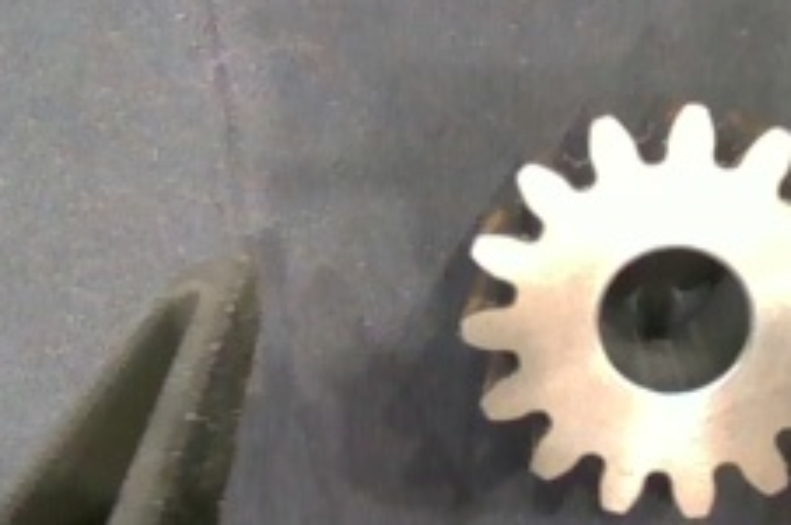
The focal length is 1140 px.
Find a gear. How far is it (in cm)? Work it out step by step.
Position in the image: (670, 330)
Edges: (666, 480), (684, 109)
Apparent size = √((684 − 666)² + (480 − 109)²) = 371 px
True size ≈ 3.8 cm
Distance from the camera = focal length × true size ÷ apparent size = 1140 × 3.8 ÷ 371 = 11.7 cm
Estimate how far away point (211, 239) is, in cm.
13.8
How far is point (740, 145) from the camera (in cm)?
12.9
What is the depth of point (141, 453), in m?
0.090
